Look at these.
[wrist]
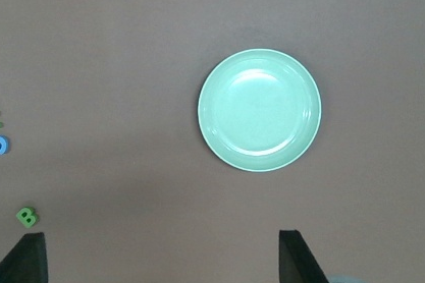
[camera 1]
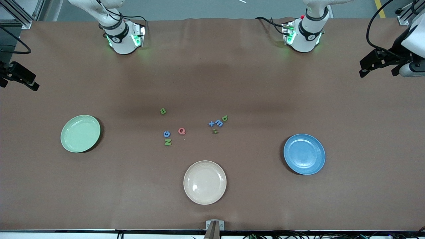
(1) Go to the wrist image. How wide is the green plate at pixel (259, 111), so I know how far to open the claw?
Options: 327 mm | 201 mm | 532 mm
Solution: 201 mm
